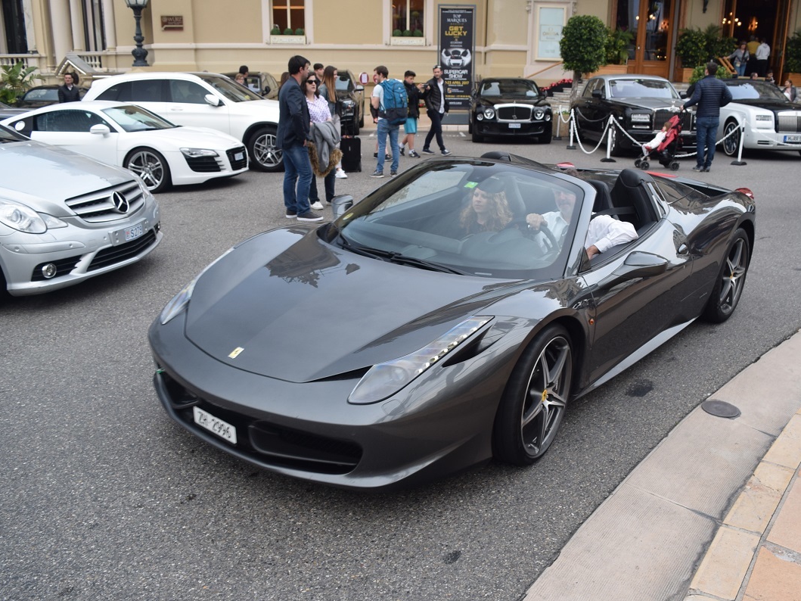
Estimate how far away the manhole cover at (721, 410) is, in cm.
459.8
